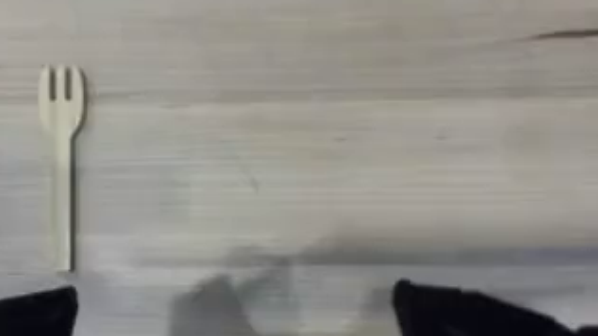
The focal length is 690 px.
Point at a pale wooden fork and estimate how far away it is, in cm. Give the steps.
Position in the image: (61, 82)
Opposite edges: (62, 67), (62, 270)
Apparent size = 270 - 67 = 203 px
Real size ≈ 11.2 cm
Depth = focal length · real size / apparent size = 690 · 11.2 / 203 = 38.1 cm
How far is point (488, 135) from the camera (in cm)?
36.2
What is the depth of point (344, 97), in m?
0.37
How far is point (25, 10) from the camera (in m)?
0.39
